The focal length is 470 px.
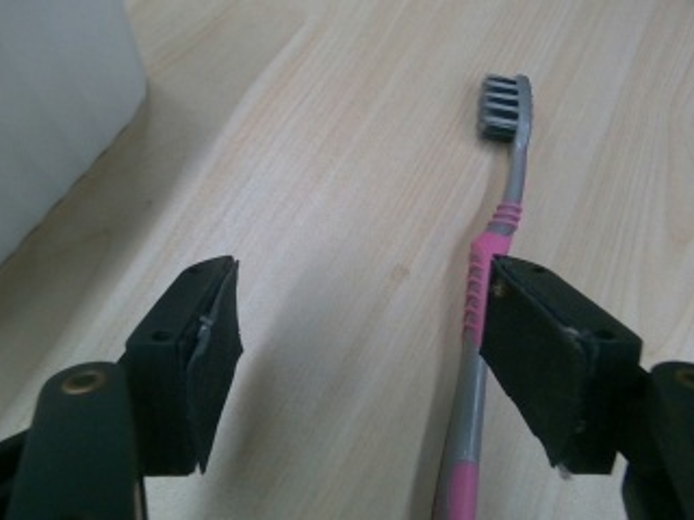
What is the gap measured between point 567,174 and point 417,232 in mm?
64

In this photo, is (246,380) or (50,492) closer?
(50,492)

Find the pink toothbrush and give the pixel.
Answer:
(478, 284)

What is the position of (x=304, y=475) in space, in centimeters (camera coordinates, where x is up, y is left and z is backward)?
(-6.1, 1.2, -13.2)

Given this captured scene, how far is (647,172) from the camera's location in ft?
0.609

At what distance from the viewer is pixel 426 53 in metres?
0.195

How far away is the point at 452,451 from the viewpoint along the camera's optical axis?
12.9 centimetres

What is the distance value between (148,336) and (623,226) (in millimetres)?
169

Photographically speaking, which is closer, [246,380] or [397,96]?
[246,380]

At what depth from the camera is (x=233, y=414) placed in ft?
0.441

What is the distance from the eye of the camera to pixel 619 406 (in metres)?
0.072

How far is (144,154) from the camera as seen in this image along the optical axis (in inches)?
6.27

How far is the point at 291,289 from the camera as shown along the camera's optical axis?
150mm

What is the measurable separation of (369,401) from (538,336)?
71 millimetres

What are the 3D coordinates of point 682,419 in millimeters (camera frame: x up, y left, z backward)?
(-20, -41, -60)

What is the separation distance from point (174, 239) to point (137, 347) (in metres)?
0.091

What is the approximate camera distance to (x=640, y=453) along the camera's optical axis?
0.068 m

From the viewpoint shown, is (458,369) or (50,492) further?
(458,369)
